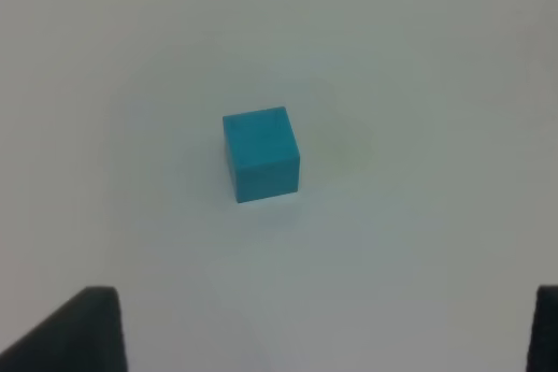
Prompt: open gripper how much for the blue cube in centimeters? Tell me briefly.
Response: The blue cube is approximately 4.1 cm in width.

